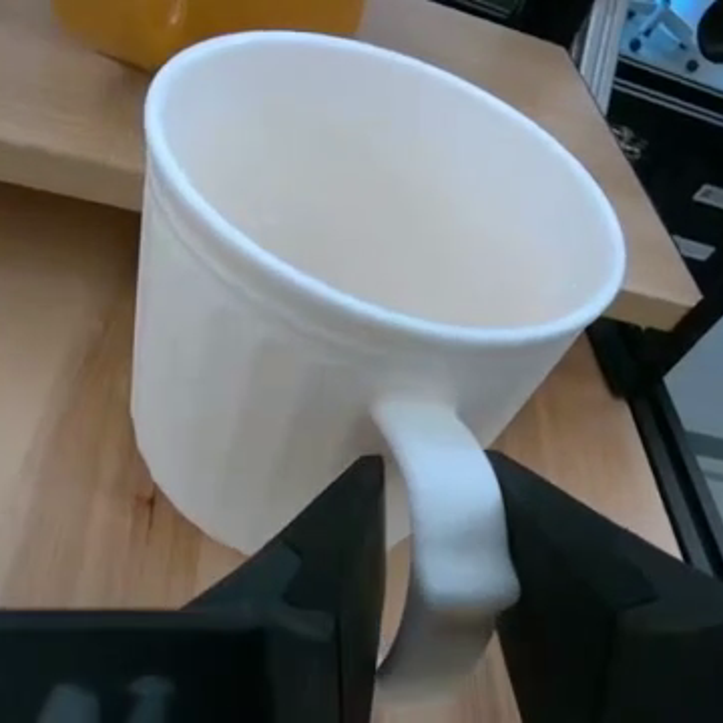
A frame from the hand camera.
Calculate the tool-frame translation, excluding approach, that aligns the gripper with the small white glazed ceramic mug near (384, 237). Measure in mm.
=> 6 left / 31 up
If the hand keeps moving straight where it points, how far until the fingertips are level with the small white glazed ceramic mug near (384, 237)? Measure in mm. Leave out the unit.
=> 63
